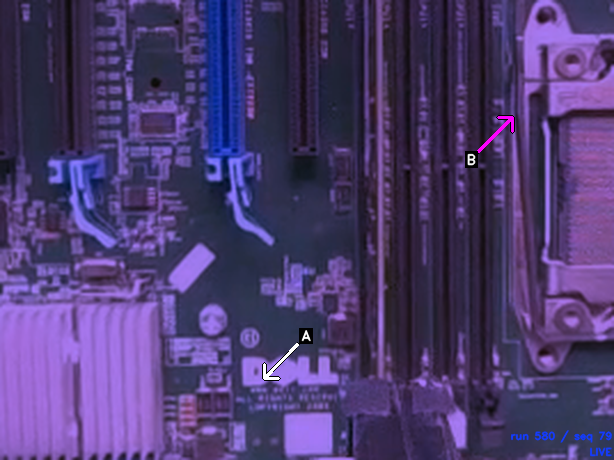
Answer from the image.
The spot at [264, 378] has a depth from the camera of 25.9 centimeters.
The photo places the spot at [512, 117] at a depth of 24.4 centimeters.
